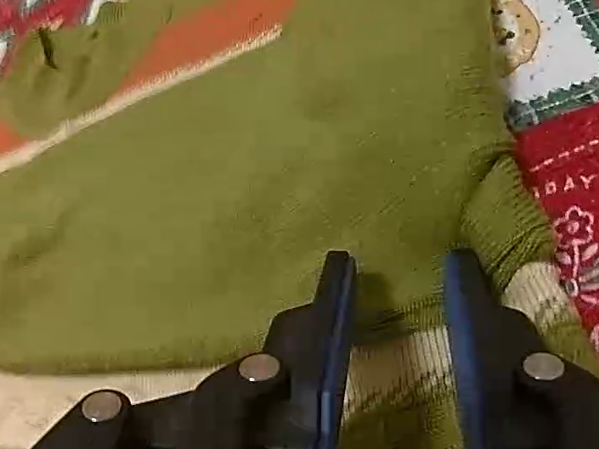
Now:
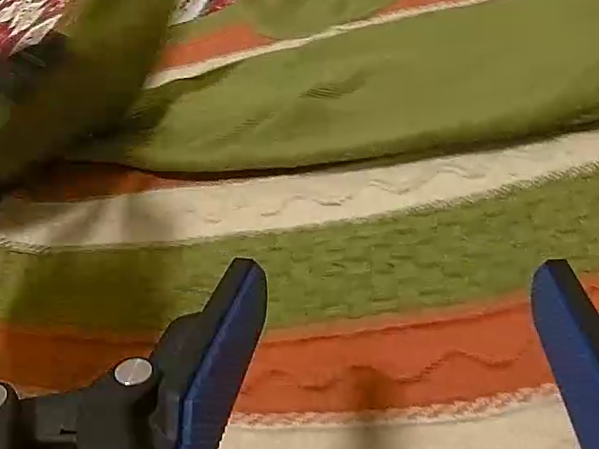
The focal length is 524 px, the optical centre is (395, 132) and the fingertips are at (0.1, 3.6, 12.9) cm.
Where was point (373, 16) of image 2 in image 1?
[102, 105]
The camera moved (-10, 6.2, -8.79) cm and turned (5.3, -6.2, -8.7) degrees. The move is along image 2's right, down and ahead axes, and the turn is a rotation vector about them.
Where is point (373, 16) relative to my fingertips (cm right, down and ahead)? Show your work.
Match in image 1: (102, 105)
Lens distortion: too large to triangulate
Estimated depth: about 32.9 cm
Right of the camera = (x - centre x) * depth / focal length = (373 - 395) * 32.9 / 524 = -1.4 cm
Down from the camera = (y - centre y) * depth / focal length = (16 - 132) * 32.9 / 524 = -7.3 cm
Offset = (right, down, depth) - fingertips = (-1.4, -7.3, 32.9) - (0.1, 3.6, 12.9) = (-1.5, -10.9, 20.0) cm
Between the fingers? no
